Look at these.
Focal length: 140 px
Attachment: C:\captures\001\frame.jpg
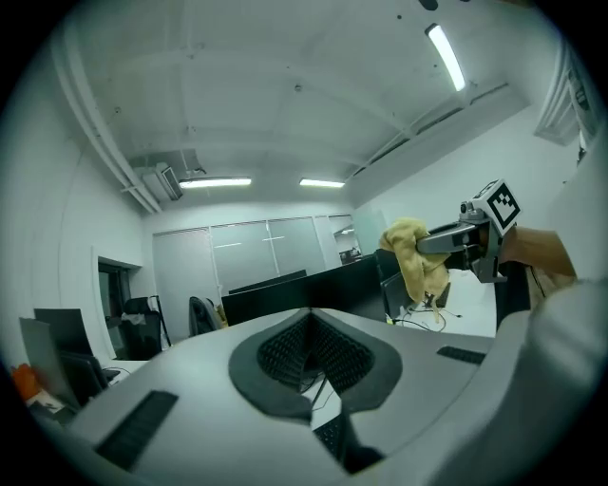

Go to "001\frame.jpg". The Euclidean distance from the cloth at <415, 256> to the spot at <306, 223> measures 334cm.
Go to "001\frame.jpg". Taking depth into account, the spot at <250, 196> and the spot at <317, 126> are 203cm apart.
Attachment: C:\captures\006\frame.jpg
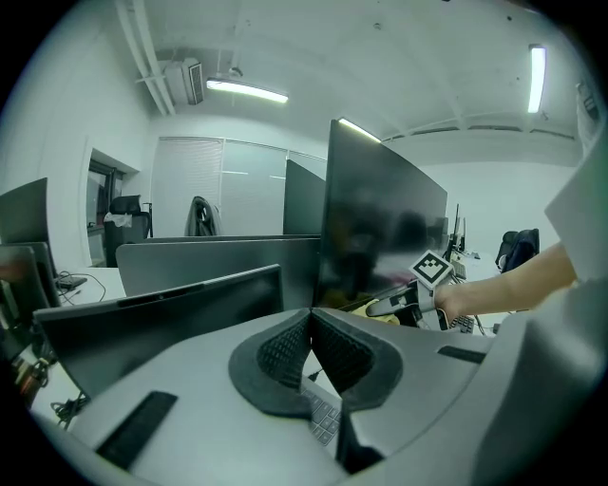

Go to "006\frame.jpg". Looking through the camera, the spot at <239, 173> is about 221cm away.
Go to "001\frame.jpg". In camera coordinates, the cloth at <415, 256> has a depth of 20cm.
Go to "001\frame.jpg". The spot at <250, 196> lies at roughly 302cm from the camera.
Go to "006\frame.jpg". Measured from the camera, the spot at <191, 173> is 183cm away.
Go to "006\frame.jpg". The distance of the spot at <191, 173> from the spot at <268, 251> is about 259cm.
